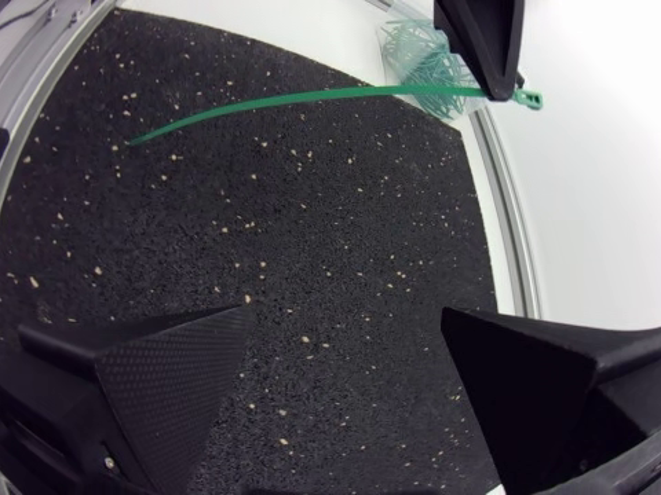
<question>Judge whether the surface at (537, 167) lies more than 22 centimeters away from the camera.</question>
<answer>Yes.</answer>
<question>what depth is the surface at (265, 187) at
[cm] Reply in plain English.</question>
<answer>Looks like 27.9 centimeters.</answer>
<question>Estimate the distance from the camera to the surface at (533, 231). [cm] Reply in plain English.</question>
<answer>Its depth is about 48.2 centimeters.</answer>
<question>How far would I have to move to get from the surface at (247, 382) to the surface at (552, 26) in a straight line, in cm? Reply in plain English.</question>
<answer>approx 81.6 centimeters</answer>
